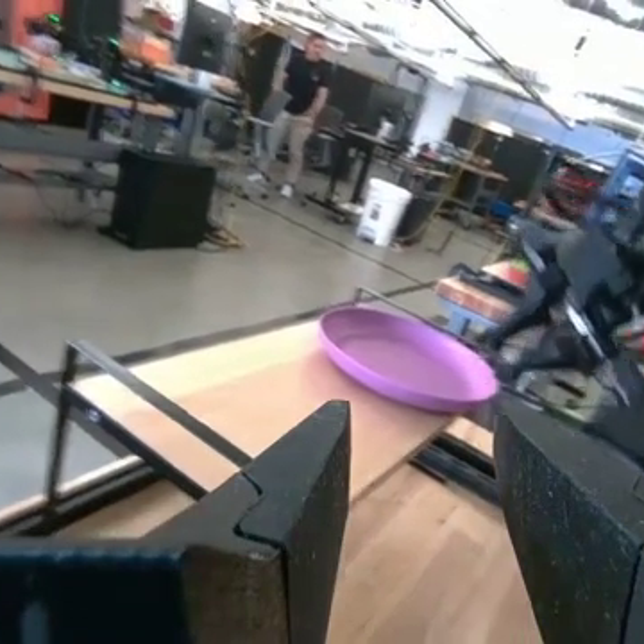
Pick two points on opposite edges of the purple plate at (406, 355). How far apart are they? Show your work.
True span ≈ 18.9 cm
Opposite edges: (320, 317), (485, 400)
Span in the image = √((485 − 320)² + (400 − 317)²) = 185 px
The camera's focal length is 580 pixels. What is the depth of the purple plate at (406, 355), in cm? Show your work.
Depth = focal length × true span ÷ span in the image = 580 × 18.9 ÷ 185 = 59.3 cm
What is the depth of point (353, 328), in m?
0.653
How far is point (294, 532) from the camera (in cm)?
6.1
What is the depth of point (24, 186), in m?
4.038
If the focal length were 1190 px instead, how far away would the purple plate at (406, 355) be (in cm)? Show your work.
Depth = focal length × true span ÷ span in the image = 1190 × 18.9 ÷ 185 = 121.6 cm
